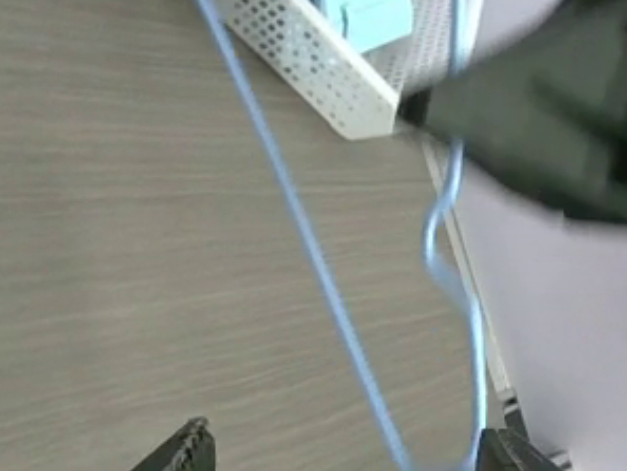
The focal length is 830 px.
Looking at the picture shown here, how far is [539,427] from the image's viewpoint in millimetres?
961

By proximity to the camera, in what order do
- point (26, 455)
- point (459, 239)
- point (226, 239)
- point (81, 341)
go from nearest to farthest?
point (26, 455)
point (81, 341)
point (226, 239)
point (459, 239)

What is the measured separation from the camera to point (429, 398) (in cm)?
80.0

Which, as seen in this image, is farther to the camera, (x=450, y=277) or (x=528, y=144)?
(x=450, y=277)

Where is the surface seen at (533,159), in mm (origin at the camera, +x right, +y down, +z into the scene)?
(62, -21, 235)

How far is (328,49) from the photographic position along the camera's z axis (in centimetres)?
74.3

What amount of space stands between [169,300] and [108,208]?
0.262 feet

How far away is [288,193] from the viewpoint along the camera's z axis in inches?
29.74

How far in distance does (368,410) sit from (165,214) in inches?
9.83

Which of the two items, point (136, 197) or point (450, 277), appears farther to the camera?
point (450, 277)

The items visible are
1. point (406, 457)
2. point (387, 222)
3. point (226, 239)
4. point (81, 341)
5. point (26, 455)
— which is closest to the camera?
point (26, 455)

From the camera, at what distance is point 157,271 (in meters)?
0.63

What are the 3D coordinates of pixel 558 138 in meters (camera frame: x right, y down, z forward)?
(0.070, -0.028, 0.238)

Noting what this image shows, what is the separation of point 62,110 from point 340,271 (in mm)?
282

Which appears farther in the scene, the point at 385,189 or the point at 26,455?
the point at 385,189

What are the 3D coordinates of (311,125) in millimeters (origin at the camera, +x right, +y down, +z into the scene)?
(-1, -103, 812)

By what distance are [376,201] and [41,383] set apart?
414 mm

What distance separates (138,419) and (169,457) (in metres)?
0.47

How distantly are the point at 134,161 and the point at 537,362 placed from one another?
0.55m

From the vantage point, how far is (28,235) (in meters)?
0.57

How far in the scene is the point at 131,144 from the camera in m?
0.65

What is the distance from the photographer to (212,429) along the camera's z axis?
23.99 inches

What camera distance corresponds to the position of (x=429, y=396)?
80.0 centimetres
